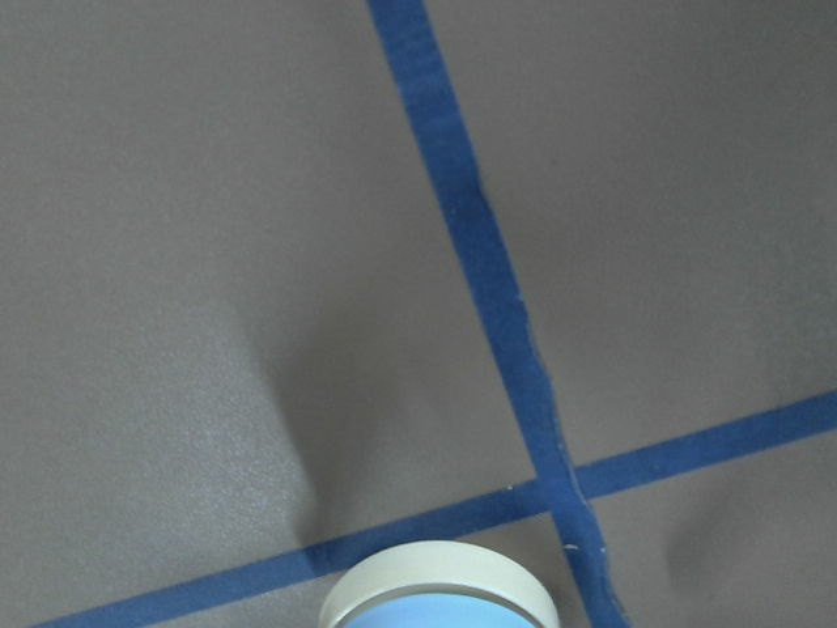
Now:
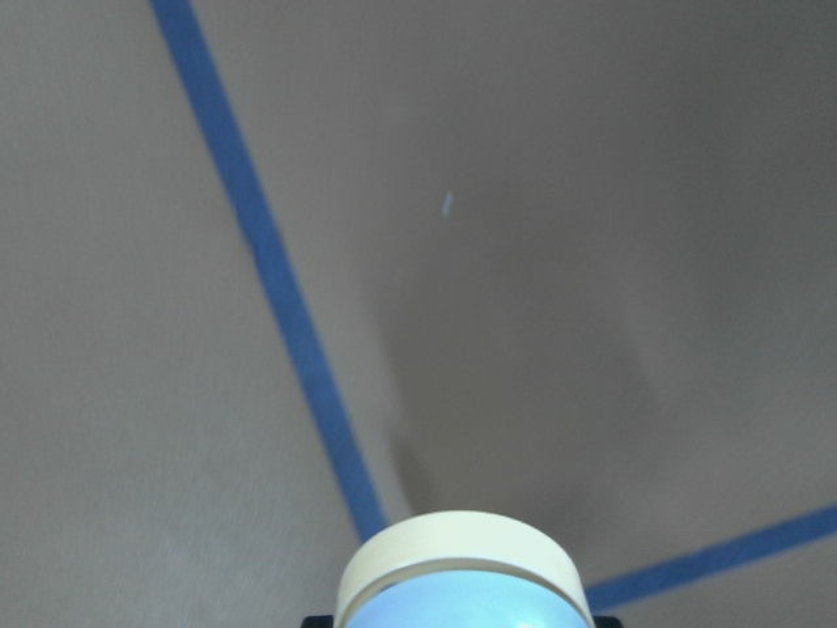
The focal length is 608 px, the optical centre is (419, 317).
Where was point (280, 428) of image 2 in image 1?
[380, 157]
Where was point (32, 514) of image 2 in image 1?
[39, 291]
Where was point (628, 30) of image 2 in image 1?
out of view
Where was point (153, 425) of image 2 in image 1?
[197, 155]
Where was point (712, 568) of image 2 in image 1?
out of view
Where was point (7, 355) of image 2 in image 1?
out of view
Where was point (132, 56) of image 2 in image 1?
out of view
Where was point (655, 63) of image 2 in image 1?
out of view
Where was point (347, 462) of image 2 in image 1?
[475, 209]
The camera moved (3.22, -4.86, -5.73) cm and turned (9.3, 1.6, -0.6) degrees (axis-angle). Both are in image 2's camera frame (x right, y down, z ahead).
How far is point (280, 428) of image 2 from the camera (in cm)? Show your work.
In image 1: (380, 157)
Lens distortion: small
With the camera's turn undone = (380, 157) rotated by (-9.3, -1.6, 0.6) degrees = (365, 258)
Disparity in y = 258 − 428 = -170 px
Pixels from centre = 258 − 317 = -59 px
Depth = (focal length × move down − pixels from centre × move ahead) ÷ disparity = (608 × (-4.86) − (-59) × (-5.73)) ÷ (-170) = (-2954.88 − 338.07) ÷ (-170) = -3292.95 ÷ (-170) = 19.4 cm
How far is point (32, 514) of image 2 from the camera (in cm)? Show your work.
In image 1: (39, 291)
Lens distortion: small
With the camera's turn undone = (39, 291) rotated by (-9.3, -1.6, 0.6) degrees = (12, 386)
Disparity in y = 386 − 514 = -128 px
Pixels from centre = 386 − 317 = 69 px
Depth = (focal length × move down − pixels from centre × move ahead) ÷ disparity = (608 × (-4.86) − 69 × (-5.73)) ÷ (-128) = (-2954.88 − (-395.37)) ÷ (-128) = -2559.51 ÷ (-128) = 20.0 cm
